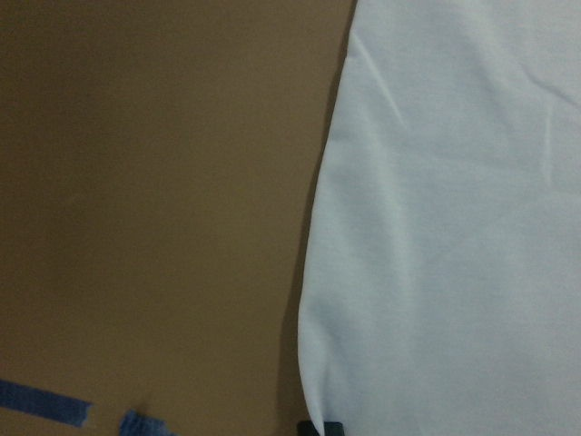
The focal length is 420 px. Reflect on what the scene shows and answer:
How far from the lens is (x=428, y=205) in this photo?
0.159m

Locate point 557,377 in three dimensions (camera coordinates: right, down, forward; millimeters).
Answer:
(101, 59, 159)

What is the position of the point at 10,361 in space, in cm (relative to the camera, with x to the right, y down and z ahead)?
(-10.6, 5.3, 15.8)

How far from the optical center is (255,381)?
15.8 cm

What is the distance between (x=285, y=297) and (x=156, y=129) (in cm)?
8.0

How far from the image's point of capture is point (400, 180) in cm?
15.9

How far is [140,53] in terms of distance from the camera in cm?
15.9

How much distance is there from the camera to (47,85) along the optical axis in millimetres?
159

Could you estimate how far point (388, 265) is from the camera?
15.9cm

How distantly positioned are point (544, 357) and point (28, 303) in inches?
7.69

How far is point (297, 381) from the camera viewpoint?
15.8 centimetres

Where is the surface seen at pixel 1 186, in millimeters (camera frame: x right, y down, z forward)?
(-109, -13, 159)

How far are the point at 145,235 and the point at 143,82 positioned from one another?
58 mm

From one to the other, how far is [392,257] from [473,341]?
44 mm

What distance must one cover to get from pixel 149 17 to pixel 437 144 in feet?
0.390

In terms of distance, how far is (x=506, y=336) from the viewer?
0.159m

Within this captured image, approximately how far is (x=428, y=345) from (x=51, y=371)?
0.467ft

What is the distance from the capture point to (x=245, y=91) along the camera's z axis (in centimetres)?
15.9
